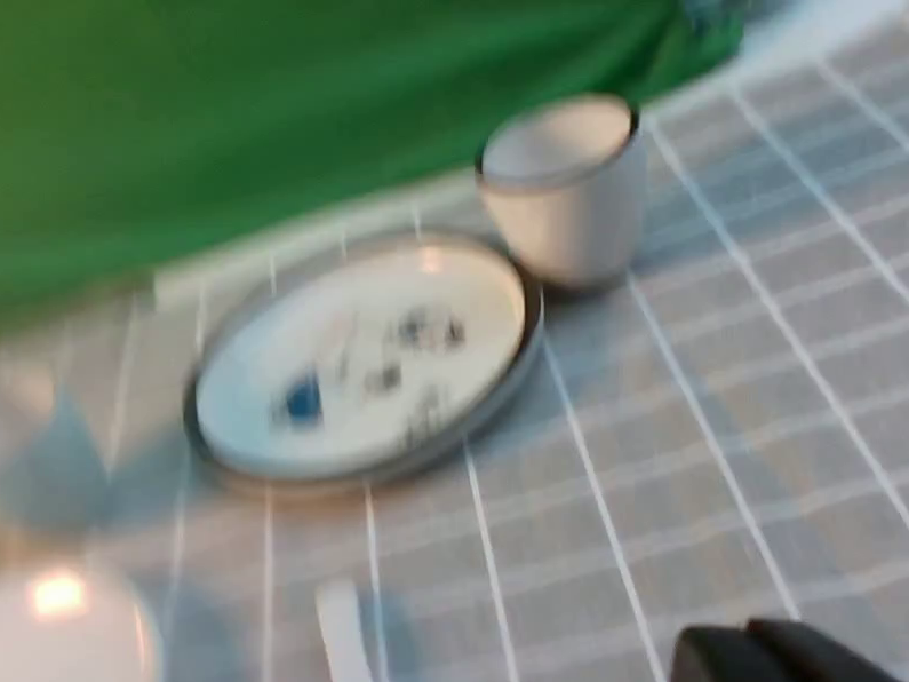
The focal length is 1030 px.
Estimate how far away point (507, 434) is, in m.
0.465
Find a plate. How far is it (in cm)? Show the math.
Location: (355, 370)
Opposite edges: (190, 436), (541, 299)
Size in the image = √((541 − 190)² + (436 − 299)²) = 377 px
Physical size ≈ 18.4 cm
Depth = focal length × physical size / size in the image = 1030 × 18.4 / 377 = 50.3 cm
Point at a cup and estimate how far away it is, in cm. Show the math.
Location: (563, 147)
Opposite edges: (550, 104), (580, 288)
Size in the image = √((580 − 550)² + (288 − 104)²) = 186 px
Physical size ≈ 9.3 cm
Depth = focal length × physical size / size in the image = 1030 × 9.3 / 186 = 51.5 cm
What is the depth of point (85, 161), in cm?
66.0
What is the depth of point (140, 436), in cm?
57.1
